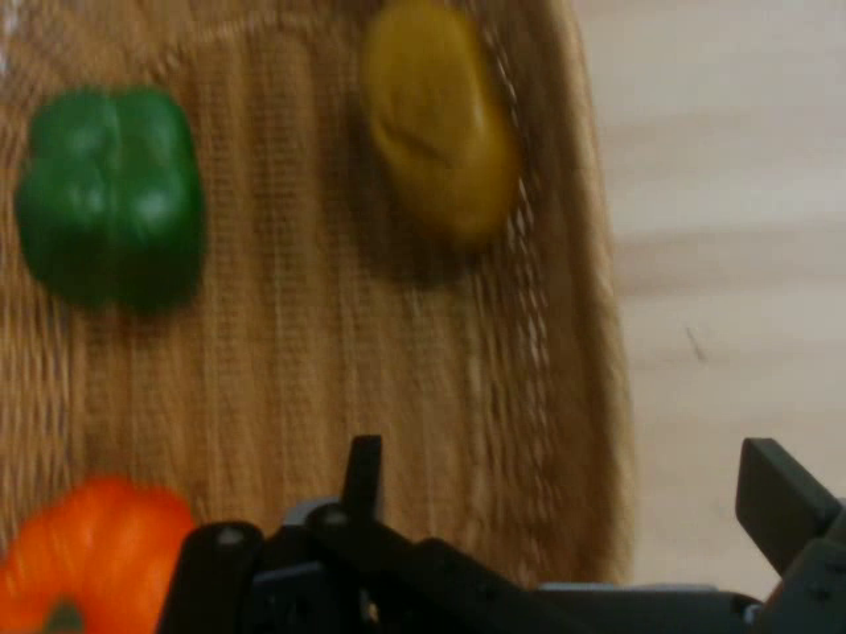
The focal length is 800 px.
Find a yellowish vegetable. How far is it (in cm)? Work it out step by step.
Location: (436, 119)
Edges: (374, 143), (504, 102)
Apparent size = √((504 - 374)² + (143 - 102)²) = 136 px
Actual size ≈ 4.8 cm
Distance = focal length × actual size / apparent size = 800 × 4.8 / 136 = 28.2 cm
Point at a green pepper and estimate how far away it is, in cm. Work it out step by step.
Location: (113, 198)
Edges: (110, 91), (110, 303)
Apparent size = 303 - 91 = 212 px
Actual size ≈ 7.6 cm
Distance = focal length × actual size / apparent size = 800 × 7.6 / 212 = 28.7 cm
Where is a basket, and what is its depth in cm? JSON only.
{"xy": [332, 371], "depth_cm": 33.0}
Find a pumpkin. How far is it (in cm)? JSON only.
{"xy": [86, 556], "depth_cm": 28.1}
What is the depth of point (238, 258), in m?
0.340
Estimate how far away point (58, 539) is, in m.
0.283
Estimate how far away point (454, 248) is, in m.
0.305
